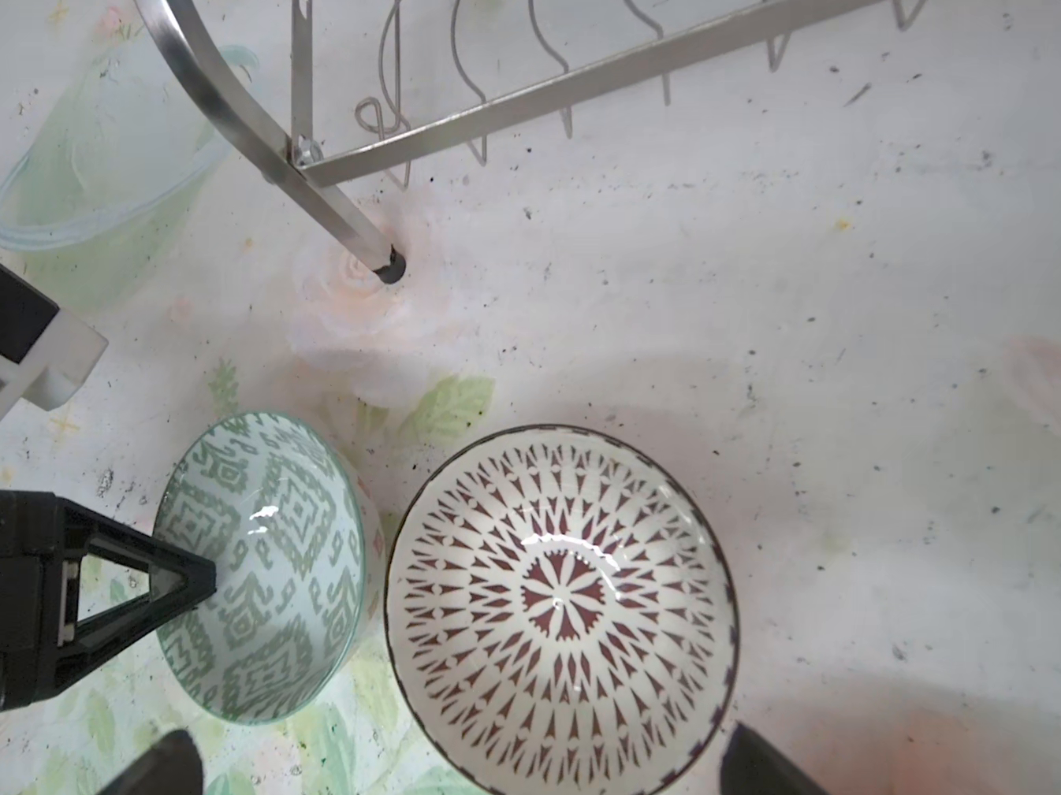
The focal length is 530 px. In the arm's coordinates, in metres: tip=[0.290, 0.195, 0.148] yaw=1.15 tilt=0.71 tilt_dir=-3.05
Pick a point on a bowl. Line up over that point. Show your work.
Bowl: at (560, 607)
Going straight down, the gripper lands at: (576, 636)
Offset right in the image ≈ -0.006 m
Offset up in the image ≈ 0.009 m
Image right, in the arm's axes = (cos(yaw), sin(yaw)) = (cos(1.15), sin(1.15)) = (0.408, 0.913)
Image up, in the arm's axes = (-sin(yaw), cos(yaw)) = (-0.913, 0.408)
Move = offset right * image right + offset up * image up = -0.006 * (0.408, 0.913) + 0.009 * (-0.913, 0.408) = (-0.011, -0.002) m
Goal = tip + move = (0.290, 0.195) + (-0.011, -0.002) = (0.279, 0.193) m
Distance to move = sqrt((-0.011)^2 + (-0.002)^2) = 0.011 m
Already lined up (within 0.02 m)? 0.011 < 0.02, so yes
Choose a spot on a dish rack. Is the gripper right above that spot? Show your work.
Dish rack: at (281, 150)
Going straight down, the gripper lands at: (576, 636)
Offset right in the image ≈ -0.088 m
Offset up in the image ≈ 0.168 m
Image right, in the arm's axes = (cos(yaw), sin(yaw)) = (cos(1.15), sin(1.15)) = (0.408, 0.913)
Image up, in the arm's axes = (-sin(yaw), cos(yaw)) = (-0.913, 0.408)
Move = offset right * image right + offset up * image up = -0.088 * (0.408, 0.913) + 0.168 * (-0.913, 0.408) = (-0.189, -0.012) m
Goal = tip + move = (0.290, 0.195) + (-0.189, -0.012) = (0.101, 0.183) m
Distance to move = sqrt((-0.189)^2 + (-0.012)^2) = 0.189 m
Lined up (within 0.02 m)? 0.189 >= 0.02, so no
